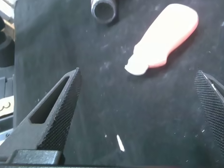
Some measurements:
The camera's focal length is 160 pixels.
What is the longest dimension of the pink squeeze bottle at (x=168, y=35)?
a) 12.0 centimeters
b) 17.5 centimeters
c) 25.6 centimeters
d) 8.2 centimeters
a
